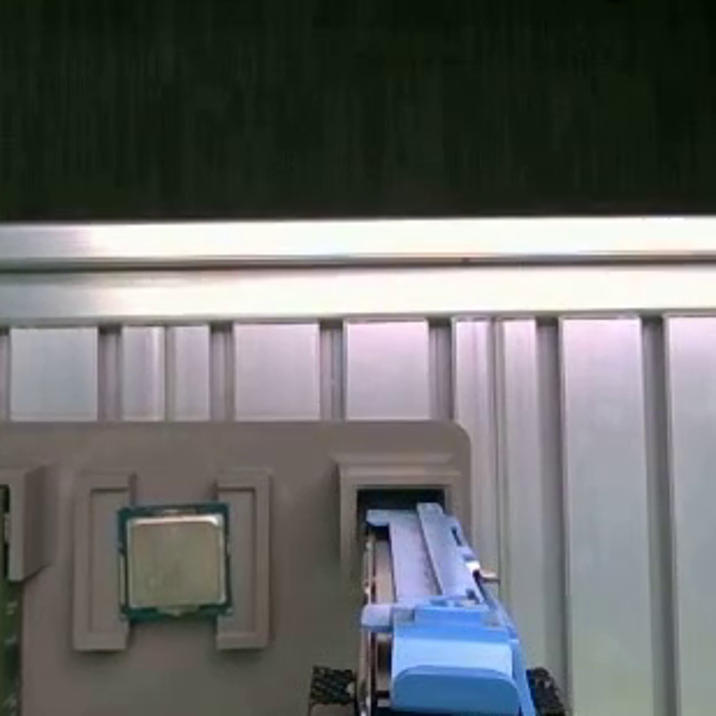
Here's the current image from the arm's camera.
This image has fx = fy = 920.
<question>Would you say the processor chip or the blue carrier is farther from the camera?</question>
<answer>processor chip</answer>
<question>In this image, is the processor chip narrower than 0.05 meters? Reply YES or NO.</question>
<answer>YES</answer>
